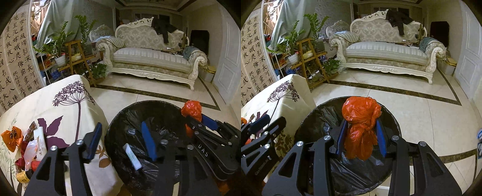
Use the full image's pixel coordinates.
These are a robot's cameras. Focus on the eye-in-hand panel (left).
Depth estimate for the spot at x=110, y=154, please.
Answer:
Maybe 18.9 centimetres.
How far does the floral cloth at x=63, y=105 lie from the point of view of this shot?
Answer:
Depth: 20.6 centimetres.
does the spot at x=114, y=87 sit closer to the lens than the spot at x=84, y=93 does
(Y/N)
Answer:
N
